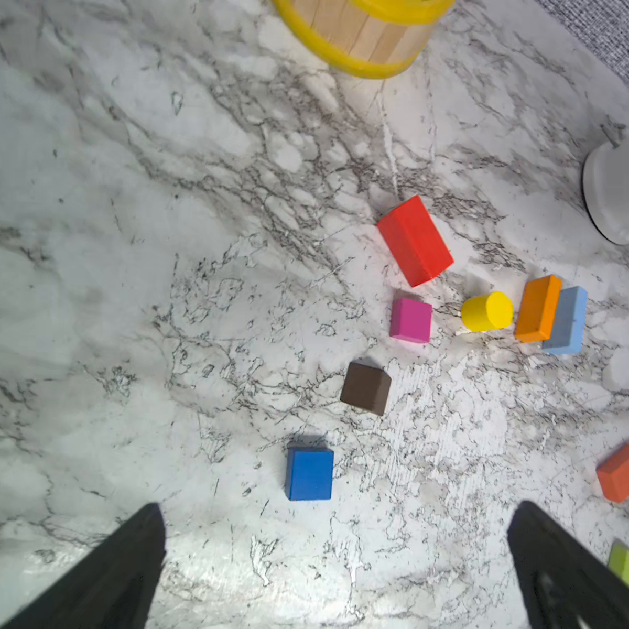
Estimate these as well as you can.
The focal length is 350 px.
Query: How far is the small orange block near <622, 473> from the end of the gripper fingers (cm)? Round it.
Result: 39 cm
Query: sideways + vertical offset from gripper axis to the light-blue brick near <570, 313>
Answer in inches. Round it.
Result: 9 in right; 2 in down
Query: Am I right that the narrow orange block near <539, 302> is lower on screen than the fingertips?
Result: No
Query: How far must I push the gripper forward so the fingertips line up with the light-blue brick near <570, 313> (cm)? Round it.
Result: 24 cm
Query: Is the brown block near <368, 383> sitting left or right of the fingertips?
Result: Right
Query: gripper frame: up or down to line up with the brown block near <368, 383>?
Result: Down
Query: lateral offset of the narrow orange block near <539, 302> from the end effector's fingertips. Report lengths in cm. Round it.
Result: 19 cm right
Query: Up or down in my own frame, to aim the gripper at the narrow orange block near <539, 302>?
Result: Down
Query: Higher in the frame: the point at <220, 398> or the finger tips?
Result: The point at <220, 398>
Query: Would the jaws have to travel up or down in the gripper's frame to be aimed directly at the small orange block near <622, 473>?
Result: Down
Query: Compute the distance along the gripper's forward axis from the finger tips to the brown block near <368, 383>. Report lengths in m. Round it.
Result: 0.15 m
